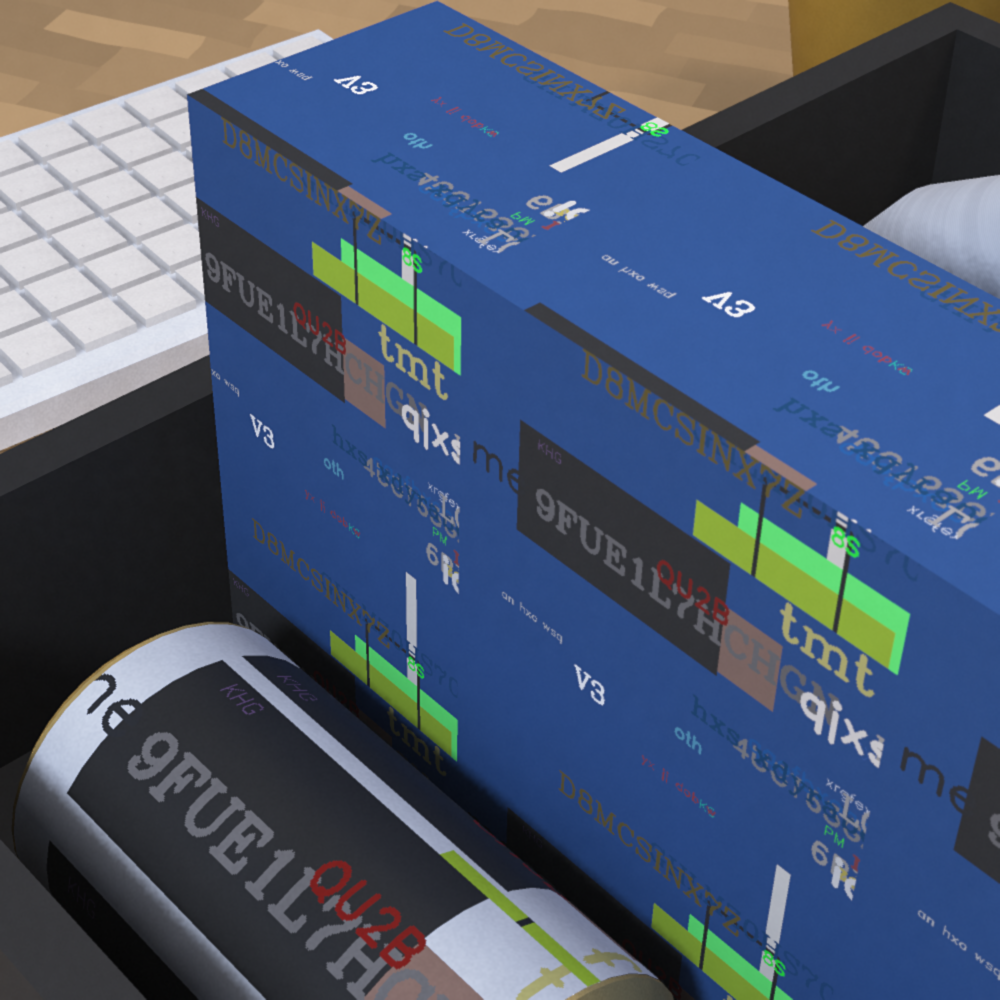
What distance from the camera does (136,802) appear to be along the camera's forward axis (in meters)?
0.364

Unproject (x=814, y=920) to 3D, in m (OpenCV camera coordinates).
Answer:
(0.050, 0.067, 0.324)

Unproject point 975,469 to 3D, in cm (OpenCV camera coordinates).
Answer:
(6.7, -0.4, 28.5)

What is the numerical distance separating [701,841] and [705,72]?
0.420m

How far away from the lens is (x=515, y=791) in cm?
38.2

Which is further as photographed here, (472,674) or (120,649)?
(120,649)

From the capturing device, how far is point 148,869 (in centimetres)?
35.8

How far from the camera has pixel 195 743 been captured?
367 mm

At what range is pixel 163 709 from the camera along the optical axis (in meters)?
0.373

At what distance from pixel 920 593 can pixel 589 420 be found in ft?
0.211

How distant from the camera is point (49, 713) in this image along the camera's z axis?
1.481ft

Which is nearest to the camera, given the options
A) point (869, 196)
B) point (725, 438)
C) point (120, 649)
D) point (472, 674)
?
point (725, 438)

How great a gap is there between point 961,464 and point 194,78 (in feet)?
1.419

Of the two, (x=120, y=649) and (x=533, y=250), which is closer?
(x=533, y=250)

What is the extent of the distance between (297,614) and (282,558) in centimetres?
1.3

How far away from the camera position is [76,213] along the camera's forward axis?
0.599m

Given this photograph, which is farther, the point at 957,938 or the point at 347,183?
the point at 347,183

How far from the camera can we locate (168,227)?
1.953 feet

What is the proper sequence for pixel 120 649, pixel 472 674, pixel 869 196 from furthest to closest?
1. pixel 869 196
2. pixel 120 649
3. pixel 472 674

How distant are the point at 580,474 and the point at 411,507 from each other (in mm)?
54

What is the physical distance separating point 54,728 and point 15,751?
7.7cm

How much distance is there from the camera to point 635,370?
302 millimetres

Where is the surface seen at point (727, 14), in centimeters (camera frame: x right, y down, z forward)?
(8.3, -17.7, 73.7)
